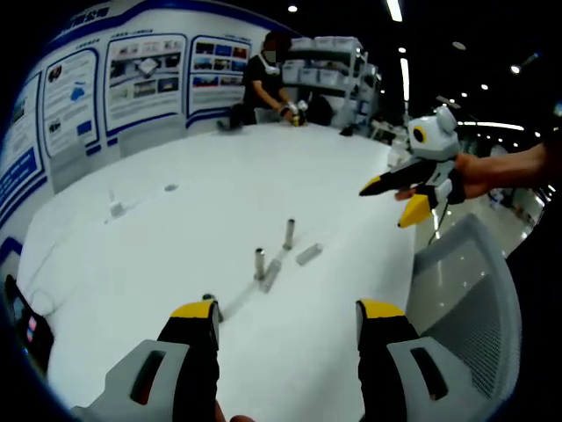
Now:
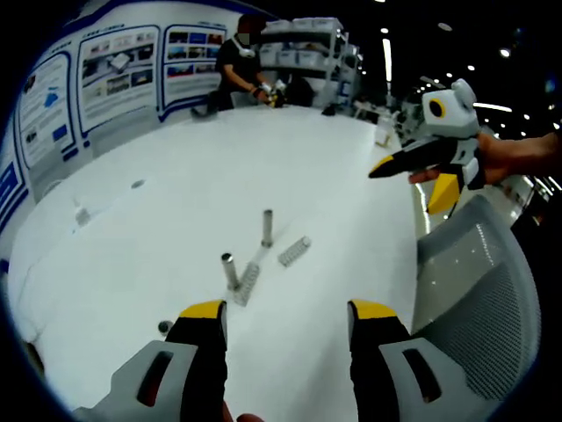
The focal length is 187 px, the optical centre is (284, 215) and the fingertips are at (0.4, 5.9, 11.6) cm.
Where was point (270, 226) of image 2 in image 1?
[292, 232]
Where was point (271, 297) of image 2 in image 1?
[289, 288]
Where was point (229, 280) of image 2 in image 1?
[257, 270]
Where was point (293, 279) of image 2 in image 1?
[307, 277]
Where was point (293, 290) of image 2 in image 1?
[307, 284]
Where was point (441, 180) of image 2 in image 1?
[412, 200]
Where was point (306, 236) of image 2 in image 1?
[319, 242]
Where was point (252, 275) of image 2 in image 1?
[274, 269]
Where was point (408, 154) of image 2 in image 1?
[394, 175]
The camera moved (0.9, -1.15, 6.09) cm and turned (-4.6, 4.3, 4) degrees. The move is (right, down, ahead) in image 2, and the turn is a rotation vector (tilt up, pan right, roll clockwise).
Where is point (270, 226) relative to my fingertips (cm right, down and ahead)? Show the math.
Match in image 1: (292, 232)
Lens distortion: small
Corrected for the turn = (292, 232) rotated by (4.6, -4.3, -4) degrees = (279, 217)
Disparity in x = 279 - 270 = 9 px, too small to triangulate
Depth by eye ≈ 23.3 cm
Right of the camera = (x - centre x) * depth / focal length = (270 - 284) * 23.3 / 187 = -1.7 cm
Down from the camera = (y - centre y) * depth / focal length = (226 - 215) * 23.3 / 187 = 1.4 cm
From the fingertips = (right, down, depth) - fingertips = (-1.7, 1.4, 23.3) - (0.4, 5.9, 11.6) = (-2.1, -4.5, 11.7) cm
Between the fingers? no
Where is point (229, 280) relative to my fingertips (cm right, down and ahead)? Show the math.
Match in image 1: (257, 270)
Lens distortion: too large to triangulate
Depth by eye ≈ 18.4 cm
Right of the camera ≈ -5.8 cm
Down from the camera ≈ 6.8 cm
From the fingertips = (right, down, depth) - fingertips = (-5.8, 6.8, 18.4) - (0.4, 5.9, 11.6) = (-6.2, 0.9, 6.8) cm
Between the fingers? no
